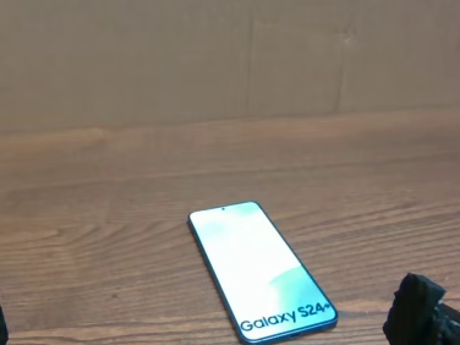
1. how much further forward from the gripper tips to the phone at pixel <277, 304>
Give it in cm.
~15.5 centimetres
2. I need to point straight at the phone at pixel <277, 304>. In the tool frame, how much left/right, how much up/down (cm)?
Right 7.2 centimetres, then down 14.6 centimetres
